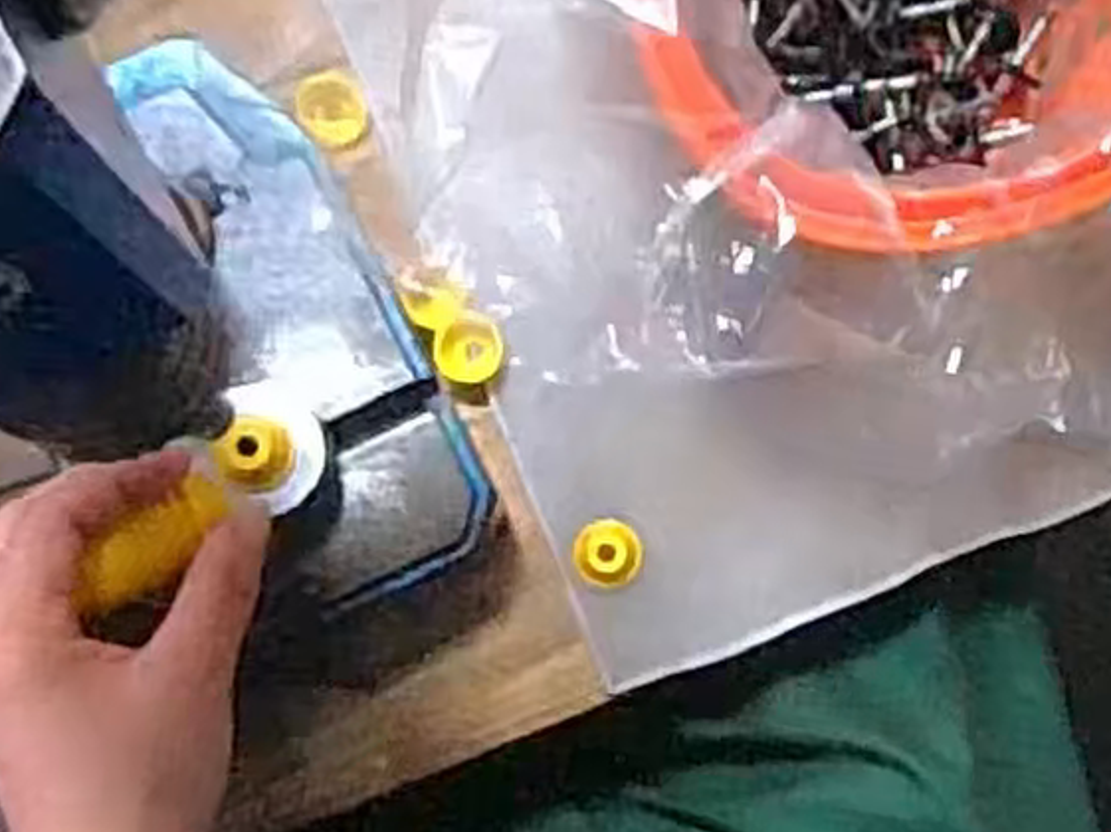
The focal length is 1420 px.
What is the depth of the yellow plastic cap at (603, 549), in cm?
51.8
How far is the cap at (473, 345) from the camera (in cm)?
51.4
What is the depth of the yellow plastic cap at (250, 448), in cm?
43.8
